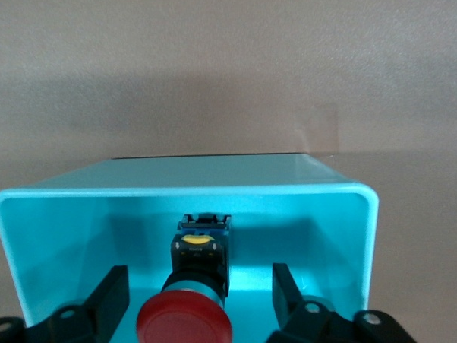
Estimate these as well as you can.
From the viewpoint of this photo, the yellow button is 5.6 inches away.
The horizontal offset in the image from the tool tip to the blue bin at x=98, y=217 is 2.5 inches left.
The lateral shift required before the jaws line up with the red cap is 0.2 inches left.
Along the gripper's pointing direction, the blue bin lies ahead of the fingertips by 0.6 inches.
Depth aside, aligning with the yellow button needs a move of 0.1 inches left and 1.1 inches up.
